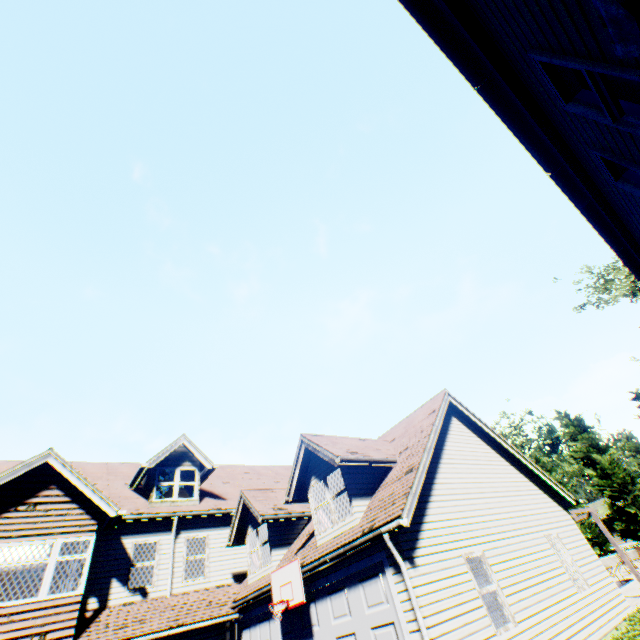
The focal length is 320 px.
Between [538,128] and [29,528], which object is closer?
[538,128]

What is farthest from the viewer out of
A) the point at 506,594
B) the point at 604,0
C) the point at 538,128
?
the point at 506,594

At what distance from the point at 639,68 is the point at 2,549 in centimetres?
2037

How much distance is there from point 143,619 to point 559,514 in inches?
618

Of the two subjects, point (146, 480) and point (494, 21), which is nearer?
point (494, 21)

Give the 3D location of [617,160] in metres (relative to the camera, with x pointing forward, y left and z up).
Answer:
(4.37, -4.06, 2.18)

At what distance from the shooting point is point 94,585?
11.3 metres

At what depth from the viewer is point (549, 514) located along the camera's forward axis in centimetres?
1220

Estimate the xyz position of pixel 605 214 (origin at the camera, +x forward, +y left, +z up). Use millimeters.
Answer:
(6680, -5960, 2202)

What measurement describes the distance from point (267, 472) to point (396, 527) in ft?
54.7

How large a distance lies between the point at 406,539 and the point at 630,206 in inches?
330

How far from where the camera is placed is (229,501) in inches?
631

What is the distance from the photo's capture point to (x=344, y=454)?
9828 mm

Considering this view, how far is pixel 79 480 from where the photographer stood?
1168cm

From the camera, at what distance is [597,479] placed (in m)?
32.6

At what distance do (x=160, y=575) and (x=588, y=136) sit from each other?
17871 millimetres

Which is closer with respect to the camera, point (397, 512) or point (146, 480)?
point (397, 512)

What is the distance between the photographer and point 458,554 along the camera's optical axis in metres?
8.34

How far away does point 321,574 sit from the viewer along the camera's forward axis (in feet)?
30.8

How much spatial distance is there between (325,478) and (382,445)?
296 cm

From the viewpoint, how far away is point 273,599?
33.1 feet

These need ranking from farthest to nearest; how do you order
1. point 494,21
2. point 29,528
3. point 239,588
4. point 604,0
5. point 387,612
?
point 239,588 → point 29,528 → point 387,612 → point 494,21 → point 604,0

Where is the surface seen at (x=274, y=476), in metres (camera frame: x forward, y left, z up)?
(21.45, 3.05, -10.49)
